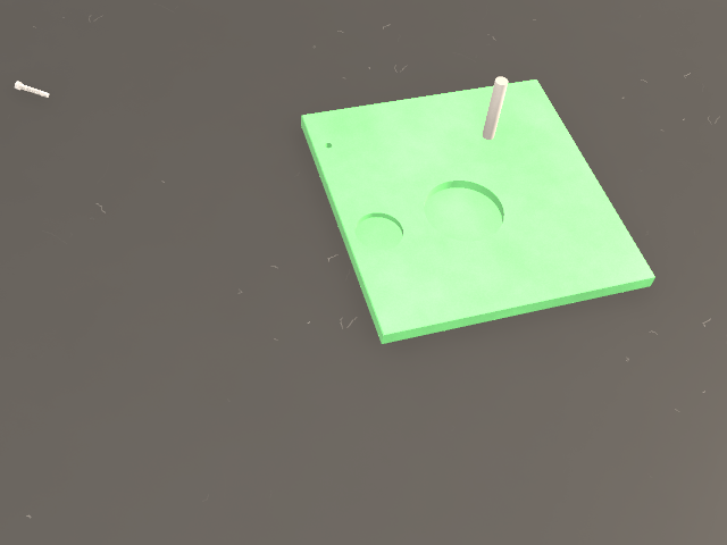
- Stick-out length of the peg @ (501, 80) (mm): 43 millimeters
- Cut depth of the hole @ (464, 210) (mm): 6 millimeters
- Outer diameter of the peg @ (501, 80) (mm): 7 millimeters
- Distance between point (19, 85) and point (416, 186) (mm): 250 millimeters
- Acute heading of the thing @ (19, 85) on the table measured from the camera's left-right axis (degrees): 21 degrees
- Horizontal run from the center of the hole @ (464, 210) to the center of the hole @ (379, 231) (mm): 52 millimeters
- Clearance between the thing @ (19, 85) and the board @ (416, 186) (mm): 153 millimeters
